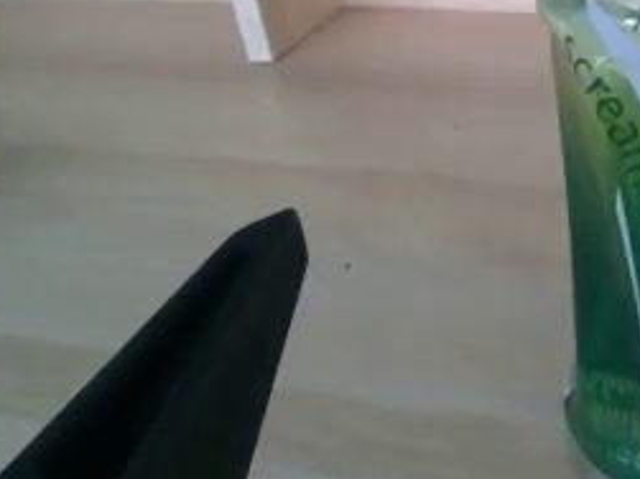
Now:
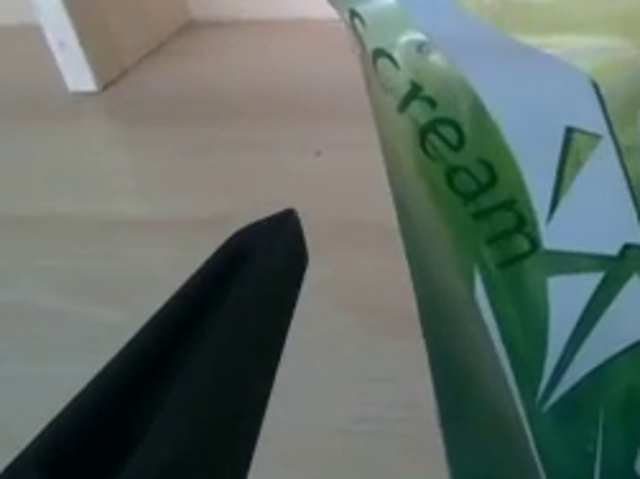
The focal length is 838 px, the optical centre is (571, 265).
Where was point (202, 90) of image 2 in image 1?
[358, 66]
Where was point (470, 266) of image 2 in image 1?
[615, 185]
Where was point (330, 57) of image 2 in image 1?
[464, 43]
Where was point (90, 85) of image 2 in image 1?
[267, 56]
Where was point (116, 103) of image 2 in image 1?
[287, 72]
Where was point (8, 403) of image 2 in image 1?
hidden
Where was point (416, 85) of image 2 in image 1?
[599, 79]
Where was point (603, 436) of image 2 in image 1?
out of view
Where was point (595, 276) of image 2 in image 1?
out of view
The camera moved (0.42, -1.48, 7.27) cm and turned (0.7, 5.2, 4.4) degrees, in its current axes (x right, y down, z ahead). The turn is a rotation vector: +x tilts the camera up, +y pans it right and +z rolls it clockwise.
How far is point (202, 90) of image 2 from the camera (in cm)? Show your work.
Same point in image 1: (358, 66)
Lens distortion: small
Corrected for the turn = (358, 66) rotated by (-0.7, -5.2, -4.4) degrees = (261, 92)
Shift in x = 261 - 202 = 59 px
Pixels from centre = 261 - 571 = -310 px
Depth = (focal length * move right - pixels from centre * move ahead) / shift = (838 * 0.42 - (-310) * 7.27) / 59 = (351.96 - (-2253.7)) / 59 = 2605.66 / 59 = 44.2 cm
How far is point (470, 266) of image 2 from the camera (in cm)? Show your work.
Same point in image 1: (615, 185)
Lens distortion: small
Corrected for the turn = (615, 185) rotated by (-0.7, -5.2, -4.4) degrees = (533, 195)
Shift in y = 195 - 266 = -71 px
Pixels from centre = 195 - 265 = -70 px
Depth = (focal length * move down - pixels from centre * move ahead) / shift = (838 * (-1.48) - (-70) * 7.27) / (-71) = (-1240.24 - (-508.9)) / (-71) = -731.34 / (-71) = 10.3 cm
